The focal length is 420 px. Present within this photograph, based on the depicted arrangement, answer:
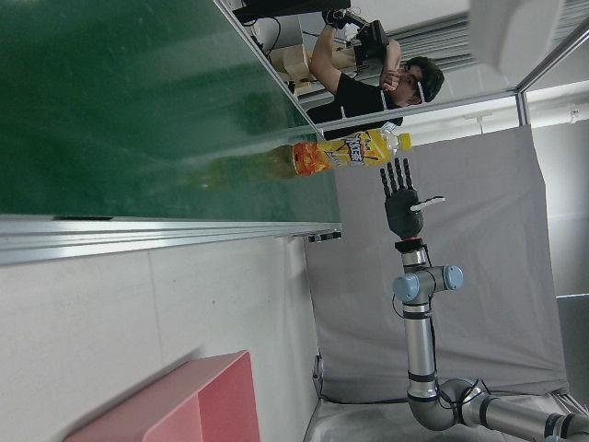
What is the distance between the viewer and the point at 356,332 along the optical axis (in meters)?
1.769

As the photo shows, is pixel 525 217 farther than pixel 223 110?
Yes

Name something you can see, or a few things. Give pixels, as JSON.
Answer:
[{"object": "bottle", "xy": [345, 155]}, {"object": "person", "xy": [354, 98]}]

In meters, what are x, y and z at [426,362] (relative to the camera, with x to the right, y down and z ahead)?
(0.380, 0.414, 1.238)

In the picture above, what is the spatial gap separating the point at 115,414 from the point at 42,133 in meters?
0.403

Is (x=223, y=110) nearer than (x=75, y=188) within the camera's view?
No

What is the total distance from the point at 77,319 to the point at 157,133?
29.9 centimetres

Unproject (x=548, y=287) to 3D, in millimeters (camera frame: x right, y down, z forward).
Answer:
(957, 255, 1604)

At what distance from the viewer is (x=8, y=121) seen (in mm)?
179

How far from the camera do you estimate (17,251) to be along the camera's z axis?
181mm

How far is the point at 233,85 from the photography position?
498 mm

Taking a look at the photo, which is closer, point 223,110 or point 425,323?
point 223,110

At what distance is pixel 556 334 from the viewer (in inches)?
63.11

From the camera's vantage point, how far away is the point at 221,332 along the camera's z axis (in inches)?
34.22

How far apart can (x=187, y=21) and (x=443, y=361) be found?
164.4 centimetres

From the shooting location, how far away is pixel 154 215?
0.938ft

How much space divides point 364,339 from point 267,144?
132.6cm

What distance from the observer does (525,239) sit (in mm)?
1619
